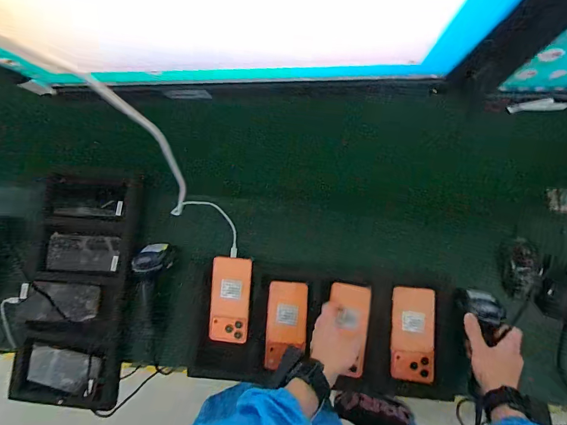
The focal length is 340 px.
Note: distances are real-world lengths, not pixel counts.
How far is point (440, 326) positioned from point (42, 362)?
2.586 feet

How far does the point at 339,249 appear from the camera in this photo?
0.700 meters

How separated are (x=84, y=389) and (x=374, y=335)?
57.7 centimetres

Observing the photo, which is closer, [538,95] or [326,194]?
[538,95]

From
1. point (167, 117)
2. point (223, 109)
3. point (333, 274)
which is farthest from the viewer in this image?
point (333, 274)

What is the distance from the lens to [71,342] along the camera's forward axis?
720 mm

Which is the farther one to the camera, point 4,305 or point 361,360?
point 4,305

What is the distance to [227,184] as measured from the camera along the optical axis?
25.83 inches

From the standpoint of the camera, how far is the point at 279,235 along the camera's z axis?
70.2 cm

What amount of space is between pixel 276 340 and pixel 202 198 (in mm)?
307

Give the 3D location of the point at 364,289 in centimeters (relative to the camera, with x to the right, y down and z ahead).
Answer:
(15.8, 14.8, 67.5)

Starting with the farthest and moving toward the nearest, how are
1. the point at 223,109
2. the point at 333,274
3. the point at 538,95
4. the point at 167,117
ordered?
the point at 333,274
the point at 223,109
the point at 167,117
the point at 538,95

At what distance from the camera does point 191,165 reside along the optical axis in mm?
609

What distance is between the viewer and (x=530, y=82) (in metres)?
0.246

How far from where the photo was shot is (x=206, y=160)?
24.59 inches

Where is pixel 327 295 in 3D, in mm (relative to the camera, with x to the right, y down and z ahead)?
(88, 163, 691)

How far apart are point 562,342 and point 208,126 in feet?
2.448

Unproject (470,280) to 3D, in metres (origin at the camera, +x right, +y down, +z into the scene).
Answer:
(0.350, 0.125, 0.651)

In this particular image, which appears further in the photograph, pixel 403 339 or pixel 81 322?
pixel 81 322

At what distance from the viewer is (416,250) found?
677 mm

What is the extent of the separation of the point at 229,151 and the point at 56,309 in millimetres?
481

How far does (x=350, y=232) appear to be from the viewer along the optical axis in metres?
0.699

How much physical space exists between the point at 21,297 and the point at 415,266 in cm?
79.8
